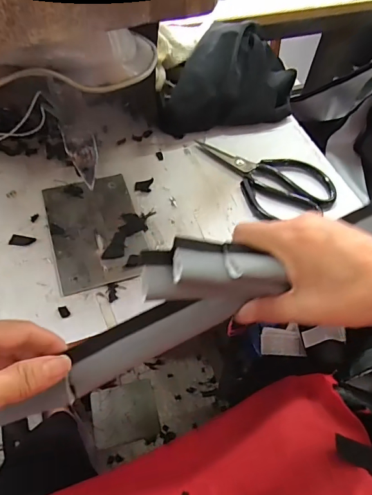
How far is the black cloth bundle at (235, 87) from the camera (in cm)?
52.0
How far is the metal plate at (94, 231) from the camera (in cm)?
42.1
